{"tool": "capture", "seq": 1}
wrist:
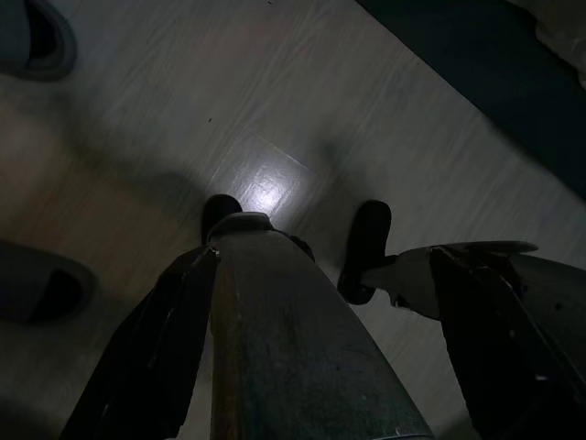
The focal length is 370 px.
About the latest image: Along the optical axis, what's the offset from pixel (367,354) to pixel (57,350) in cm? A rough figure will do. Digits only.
39
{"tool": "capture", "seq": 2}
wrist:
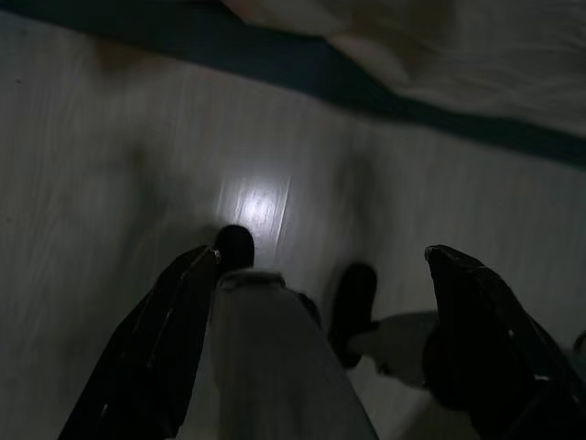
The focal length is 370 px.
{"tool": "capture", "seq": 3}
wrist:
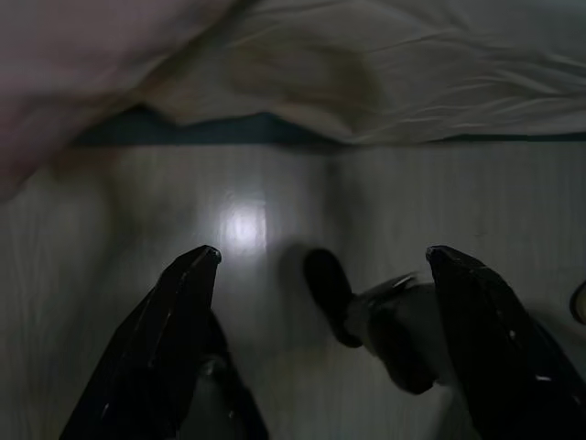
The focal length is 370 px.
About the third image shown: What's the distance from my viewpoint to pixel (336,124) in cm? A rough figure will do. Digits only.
39
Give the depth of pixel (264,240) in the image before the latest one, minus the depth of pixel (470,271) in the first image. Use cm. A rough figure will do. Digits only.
52
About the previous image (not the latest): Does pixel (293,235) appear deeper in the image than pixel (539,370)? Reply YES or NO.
YES
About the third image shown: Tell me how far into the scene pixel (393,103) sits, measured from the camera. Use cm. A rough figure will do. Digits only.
35
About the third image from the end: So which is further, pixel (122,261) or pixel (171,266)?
pixel (122,261)
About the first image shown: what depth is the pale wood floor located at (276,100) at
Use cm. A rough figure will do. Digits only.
57
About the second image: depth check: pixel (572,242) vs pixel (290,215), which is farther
pixel (572,242)
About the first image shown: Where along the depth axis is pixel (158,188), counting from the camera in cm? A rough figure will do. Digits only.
54
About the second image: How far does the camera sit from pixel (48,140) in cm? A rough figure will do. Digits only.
53
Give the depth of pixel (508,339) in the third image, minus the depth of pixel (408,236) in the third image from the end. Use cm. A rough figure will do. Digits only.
-59
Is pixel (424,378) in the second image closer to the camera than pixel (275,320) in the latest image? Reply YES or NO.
YES
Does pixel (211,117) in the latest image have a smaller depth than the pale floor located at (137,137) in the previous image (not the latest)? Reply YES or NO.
YES
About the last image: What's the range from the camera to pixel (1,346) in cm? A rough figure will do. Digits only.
51
